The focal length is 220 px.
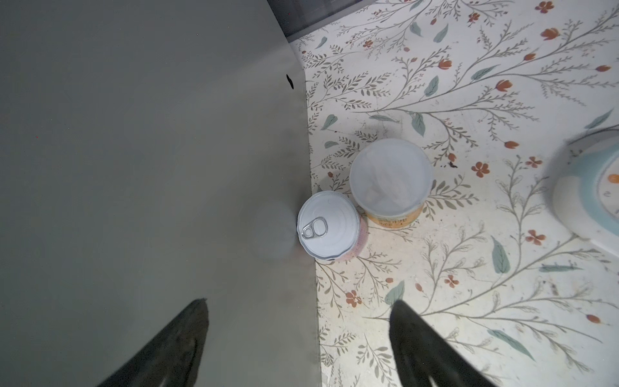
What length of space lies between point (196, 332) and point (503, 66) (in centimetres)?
40.2

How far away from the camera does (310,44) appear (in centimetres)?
42.7

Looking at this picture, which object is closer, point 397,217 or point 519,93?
point 397,217

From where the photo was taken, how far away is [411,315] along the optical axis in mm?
83

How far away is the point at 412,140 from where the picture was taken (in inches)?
11.59

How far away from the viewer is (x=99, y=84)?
9.9 centimetres

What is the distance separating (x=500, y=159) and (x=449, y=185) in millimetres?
57

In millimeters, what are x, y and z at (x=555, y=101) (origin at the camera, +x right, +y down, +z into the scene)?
(285, -90, 239)

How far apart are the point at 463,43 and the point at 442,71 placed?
0.05 meters

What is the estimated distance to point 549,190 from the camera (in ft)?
0.73

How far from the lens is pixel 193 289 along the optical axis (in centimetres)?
12.8

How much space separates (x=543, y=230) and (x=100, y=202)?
352 mm

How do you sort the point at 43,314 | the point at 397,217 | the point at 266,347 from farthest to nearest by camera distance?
the point at 397,217 > the point at 266,347 > the point at 43,314

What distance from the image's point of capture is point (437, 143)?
0.28 metres

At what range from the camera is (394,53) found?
0.34 m

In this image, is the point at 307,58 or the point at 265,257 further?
the point at 307,58

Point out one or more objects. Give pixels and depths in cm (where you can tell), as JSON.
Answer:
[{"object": "plastic-lidded orange can", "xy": [390, 177], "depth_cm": 21.1}, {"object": "round white-and-blue disc", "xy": [590, 187]}, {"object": "pink can", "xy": [330, 227], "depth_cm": 24.7}]

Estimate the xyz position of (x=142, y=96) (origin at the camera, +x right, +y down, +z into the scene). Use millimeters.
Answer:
(-83, -46, 117)
